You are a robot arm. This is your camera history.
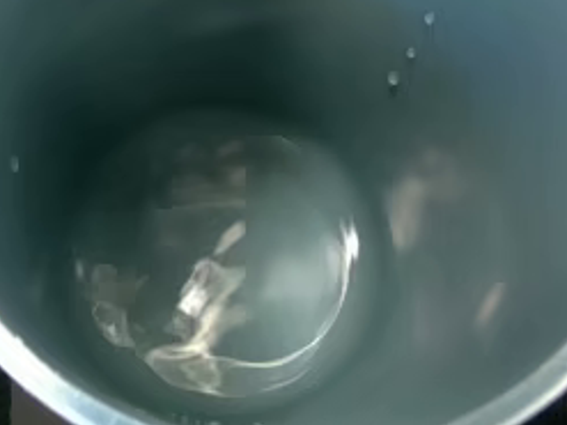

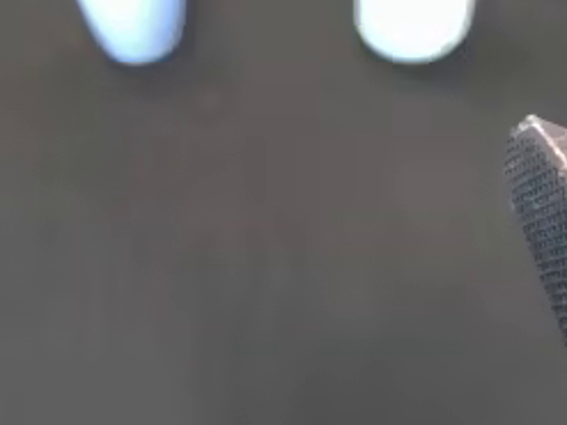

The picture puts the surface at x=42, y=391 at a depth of 33 cm.
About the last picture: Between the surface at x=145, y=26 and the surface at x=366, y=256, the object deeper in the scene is the surface at x=145, y=26.
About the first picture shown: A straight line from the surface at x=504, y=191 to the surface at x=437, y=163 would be 2 cm long.
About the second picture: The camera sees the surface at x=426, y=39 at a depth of 45 cm.
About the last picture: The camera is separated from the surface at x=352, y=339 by 35 cm.
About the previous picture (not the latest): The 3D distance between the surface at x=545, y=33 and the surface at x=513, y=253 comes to 3 cm.
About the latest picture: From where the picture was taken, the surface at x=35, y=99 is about 47 cm away.
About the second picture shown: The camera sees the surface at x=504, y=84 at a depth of 45 cm.
